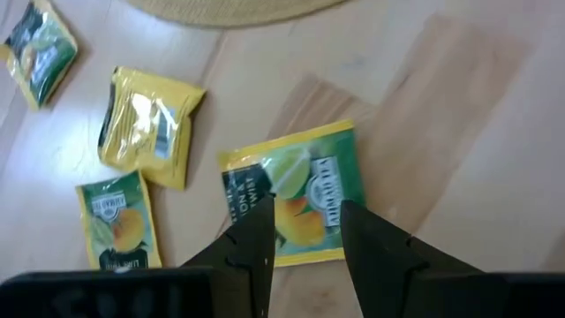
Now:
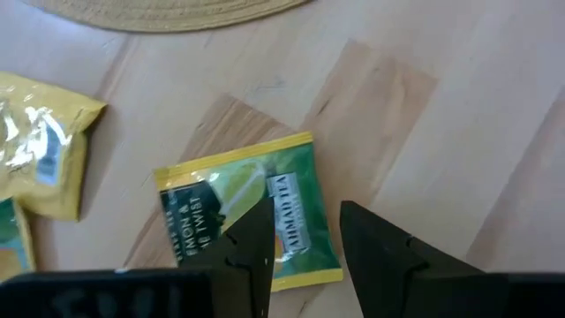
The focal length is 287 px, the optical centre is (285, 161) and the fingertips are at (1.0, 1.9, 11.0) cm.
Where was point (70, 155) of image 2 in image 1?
[179, 135]
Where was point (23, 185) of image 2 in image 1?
[145, 159]
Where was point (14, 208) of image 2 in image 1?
[139, 178]
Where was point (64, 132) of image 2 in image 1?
[174, 116]
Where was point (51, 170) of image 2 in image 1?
[165, 147]
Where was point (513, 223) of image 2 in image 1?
out of view
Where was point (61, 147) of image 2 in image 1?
[171, 128]
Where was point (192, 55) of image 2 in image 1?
[279, 42]
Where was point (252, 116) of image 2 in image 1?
[333, 93]
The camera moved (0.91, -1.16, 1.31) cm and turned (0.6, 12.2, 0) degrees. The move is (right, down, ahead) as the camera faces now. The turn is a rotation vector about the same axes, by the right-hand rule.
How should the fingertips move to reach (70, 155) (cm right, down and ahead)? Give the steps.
Same point in image 1: (179, 135)
Lens distortion: small
Without the rotation = (179, 135) rotated by (-0.6, -12.2, 0) degrees = (103, 135)
Disparity in x = 103 - 70 = 33 px
Pixels from centre = 103 - 285 = -182 px
Depth = (focal length * move right - pixels from centre * move ahead) / disparity = (287 * 0.91 - (-182) * 1.31) / 33 = (261.17 - (-238.42)) / 33 = 499.59 / 33 = 15.1 cm
Right of the camera ~ -11.5 cm
Down from the camera ~ -0.4 cm
Offset = (right, down, depth) - fingertips = (-11.5, -0.4, 15.1) - (1.0, 1.9, 11.0) = (-12.5, -2.3, 4.1) cm
Between the fingers? no
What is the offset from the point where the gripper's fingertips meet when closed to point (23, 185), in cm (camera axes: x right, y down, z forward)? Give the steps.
Same point in image 1: (145, 159)
Lens distortion: small
Without the rotation = (145, 159) rotated by (-0.6, -12.2, 0) degrees = (59, 162)
Disparity in x = 59 - 23 = 36 px
Pixels from centre = 59 - 285 = -226 px
Depth = (focal length * move right - pixels from centre * move ahead) / disparity = (287 * 0.91 - (-226) * 1.31) / 36 = (261.17 - (-296.06)) / 36 = 557.23 / 36 = 15.5 cm
Right of the camera ~ -14.3 cm
Down from the camera ~ 1.3 cm
Offset = (right, down, depth) - fingertips = (-14.3, 1.3, 15.5) - (1.0, 1.9, 11.0) = (-15.3, -0.6, 4.5) cm
Between the fingers? no
